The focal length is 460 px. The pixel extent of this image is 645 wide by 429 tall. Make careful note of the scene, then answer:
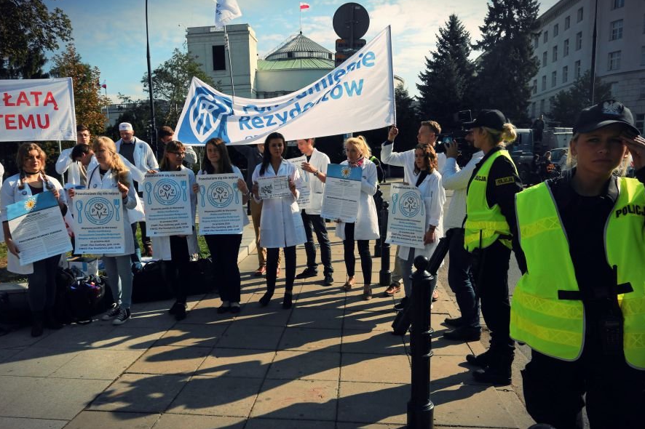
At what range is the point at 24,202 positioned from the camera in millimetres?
4712

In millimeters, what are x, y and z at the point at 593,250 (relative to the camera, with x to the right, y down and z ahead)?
(1153, 153, 1938)

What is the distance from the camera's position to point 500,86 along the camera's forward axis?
48573 mm

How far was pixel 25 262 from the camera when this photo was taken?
182 inches

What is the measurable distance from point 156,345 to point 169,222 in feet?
4.53

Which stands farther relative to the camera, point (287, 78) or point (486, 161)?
point (287, 78)

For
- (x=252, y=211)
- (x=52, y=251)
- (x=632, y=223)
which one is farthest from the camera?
(x=252, y=211)

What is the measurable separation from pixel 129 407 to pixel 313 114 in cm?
397

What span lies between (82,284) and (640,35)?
6056 cm

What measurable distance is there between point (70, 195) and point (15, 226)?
63 centimetres

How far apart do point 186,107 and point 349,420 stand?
4.73 meters

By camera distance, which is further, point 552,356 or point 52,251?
point 52,251

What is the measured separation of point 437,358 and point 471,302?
2.44 ft

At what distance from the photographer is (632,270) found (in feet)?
6.20

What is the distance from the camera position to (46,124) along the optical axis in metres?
6.99

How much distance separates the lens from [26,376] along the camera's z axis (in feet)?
12.8

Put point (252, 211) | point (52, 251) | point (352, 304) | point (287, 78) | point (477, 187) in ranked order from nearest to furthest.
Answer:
point (477, 187) < point (52, 251) < point (352, 304) < point (252, 211) < point (287, 78)

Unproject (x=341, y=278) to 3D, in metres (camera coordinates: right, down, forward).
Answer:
(0.28, 0.96, 6.91)

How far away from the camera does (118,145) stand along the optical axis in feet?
25.2

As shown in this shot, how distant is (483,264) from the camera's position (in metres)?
3.65

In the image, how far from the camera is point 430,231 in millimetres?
5045

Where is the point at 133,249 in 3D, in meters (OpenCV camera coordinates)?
(-2.09, 0.38, 5.06)

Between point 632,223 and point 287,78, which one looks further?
point 287,78
